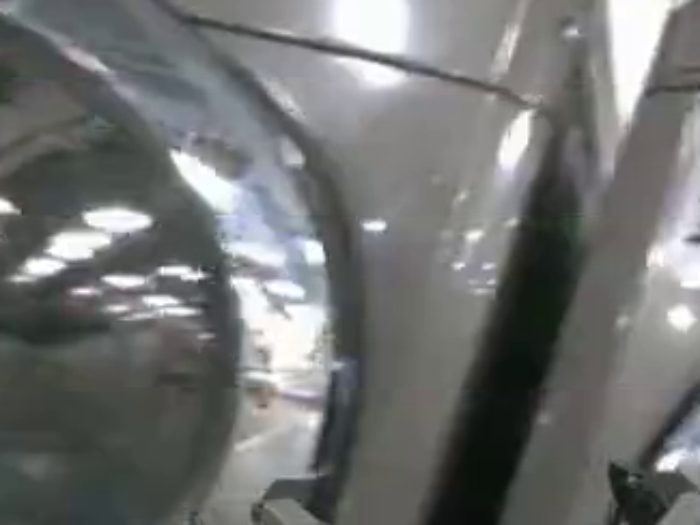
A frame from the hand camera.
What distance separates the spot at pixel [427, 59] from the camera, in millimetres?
~560 millimetres.
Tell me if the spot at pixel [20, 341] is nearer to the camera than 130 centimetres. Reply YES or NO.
YES.
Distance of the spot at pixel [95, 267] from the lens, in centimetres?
~63.0 centimetres.
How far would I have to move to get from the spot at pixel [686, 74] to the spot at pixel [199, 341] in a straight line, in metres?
~0.405 metres.
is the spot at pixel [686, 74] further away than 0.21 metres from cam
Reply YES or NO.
YES.
